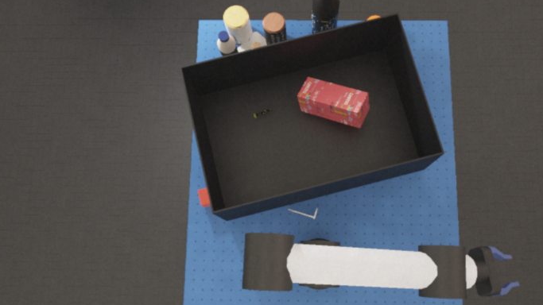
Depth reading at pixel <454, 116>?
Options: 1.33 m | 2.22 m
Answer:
2.22 m
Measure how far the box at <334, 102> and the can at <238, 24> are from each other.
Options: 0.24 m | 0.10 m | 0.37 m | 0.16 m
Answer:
0.37 m
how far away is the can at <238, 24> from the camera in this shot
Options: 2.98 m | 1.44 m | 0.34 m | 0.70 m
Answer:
1.44 m
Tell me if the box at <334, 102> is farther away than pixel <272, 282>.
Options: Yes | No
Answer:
Yes
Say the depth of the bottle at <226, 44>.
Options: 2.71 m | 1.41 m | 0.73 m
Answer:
1.41 m
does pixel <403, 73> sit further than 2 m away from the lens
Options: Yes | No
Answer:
No
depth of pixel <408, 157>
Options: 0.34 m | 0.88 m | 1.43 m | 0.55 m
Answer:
1.43 m
